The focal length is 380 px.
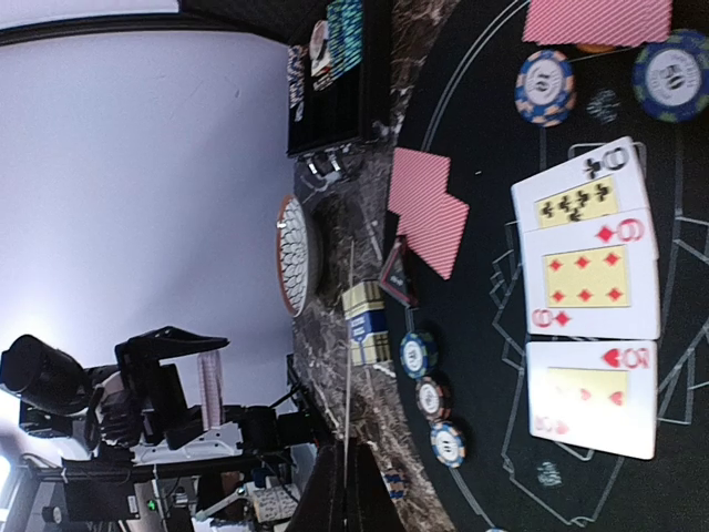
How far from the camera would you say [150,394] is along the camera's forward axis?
0.963 ft

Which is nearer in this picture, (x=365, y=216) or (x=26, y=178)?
(x=365, y=216)

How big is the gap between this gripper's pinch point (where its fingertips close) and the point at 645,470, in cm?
16.7

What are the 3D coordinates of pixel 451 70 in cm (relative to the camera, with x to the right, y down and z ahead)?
(8.4, -15.5, 26.4)

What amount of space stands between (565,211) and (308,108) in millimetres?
454

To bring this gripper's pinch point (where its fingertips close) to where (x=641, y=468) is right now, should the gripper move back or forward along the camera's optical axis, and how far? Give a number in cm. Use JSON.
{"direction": "forward", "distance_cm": 4.1}

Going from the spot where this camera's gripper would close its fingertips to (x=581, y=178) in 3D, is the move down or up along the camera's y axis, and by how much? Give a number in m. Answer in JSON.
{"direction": "up", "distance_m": 0.099}

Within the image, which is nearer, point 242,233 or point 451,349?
point 451,349

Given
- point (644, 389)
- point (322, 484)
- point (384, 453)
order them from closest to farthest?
point (322, 484) < point (644, 389) < point (384, 453)

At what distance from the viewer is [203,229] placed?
72.1 cm

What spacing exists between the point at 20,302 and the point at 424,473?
2.645 feet

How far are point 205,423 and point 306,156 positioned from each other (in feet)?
1.31

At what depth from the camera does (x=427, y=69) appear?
29.4 cm

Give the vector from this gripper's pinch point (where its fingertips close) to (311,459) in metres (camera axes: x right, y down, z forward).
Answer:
(-0.067, 0.342, 0.615)

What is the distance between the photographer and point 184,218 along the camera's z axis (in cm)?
70.1

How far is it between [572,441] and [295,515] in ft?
0.64

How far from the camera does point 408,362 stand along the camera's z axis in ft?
1.07

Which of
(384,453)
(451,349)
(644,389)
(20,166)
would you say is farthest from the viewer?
(20,166)

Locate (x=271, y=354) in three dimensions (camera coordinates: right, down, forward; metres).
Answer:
(-0.164, 0.198, 0.834)

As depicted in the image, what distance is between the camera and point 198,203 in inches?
27.80

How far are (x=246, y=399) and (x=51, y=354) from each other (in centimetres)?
61.7

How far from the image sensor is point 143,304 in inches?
27.58

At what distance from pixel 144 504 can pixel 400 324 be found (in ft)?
3.42

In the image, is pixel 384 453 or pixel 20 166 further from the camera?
pixel 20 166

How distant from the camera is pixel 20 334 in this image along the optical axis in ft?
1.96

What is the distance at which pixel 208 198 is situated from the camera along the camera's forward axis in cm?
71.2

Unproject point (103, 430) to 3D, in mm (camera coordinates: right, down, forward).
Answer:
(-173, 118, 218)
